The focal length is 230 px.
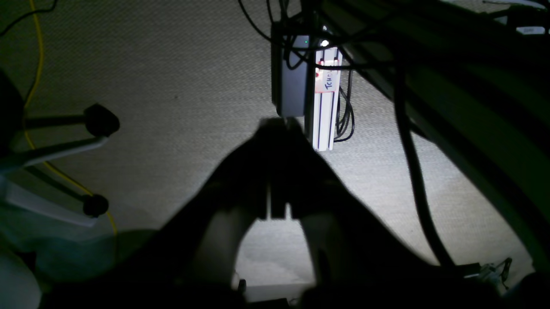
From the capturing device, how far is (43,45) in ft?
1.708

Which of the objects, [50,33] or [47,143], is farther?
[47,143]

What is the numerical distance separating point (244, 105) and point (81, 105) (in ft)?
1.430

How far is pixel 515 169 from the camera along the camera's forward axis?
0.090 meters

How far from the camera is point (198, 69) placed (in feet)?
1.858

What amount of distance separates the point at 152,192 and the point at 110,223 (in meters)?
0.294

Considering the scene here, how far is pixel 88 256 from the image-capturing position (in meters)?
1.102

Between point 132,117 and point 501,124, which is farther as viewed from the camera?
point 132,117

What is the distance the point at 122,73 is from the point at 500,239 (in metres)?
1.673

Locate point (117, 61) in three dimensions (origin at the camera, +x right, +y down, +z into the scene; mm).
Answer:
(-382, -227, 548)

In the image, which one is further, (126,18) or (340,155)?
(340,155)

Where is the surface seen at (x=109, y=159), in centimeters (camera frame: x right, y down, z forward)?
(-53.7, 0.6, 73.5)

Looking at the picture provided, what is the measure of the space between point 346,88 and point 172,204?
737 mm

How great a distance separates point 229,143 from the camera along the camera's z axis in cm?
71.3

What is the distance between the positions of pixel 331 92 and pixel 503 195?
50.1 cm

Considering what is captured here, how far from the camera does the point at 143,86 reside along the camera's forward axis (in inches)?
23.22

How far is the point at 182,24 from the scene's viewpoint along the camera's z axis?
50.2 centimetres

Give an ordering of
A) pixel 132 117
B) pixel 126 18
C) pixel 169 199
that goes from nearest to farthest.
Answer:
pixel 126 18, pixel 132 117, pixel 169 199

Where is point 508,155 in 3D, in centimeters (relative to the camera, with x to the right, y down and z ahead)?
(9.2, -0.1, 9.3)

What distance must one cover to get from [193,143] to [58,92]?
35.2 cm

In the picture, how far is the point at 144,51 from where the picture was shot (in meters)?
0.537

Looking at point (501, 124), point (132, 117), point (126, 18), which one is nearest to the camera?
point (501, 124)

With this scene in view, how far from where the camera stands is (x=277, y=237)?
42.86 inches
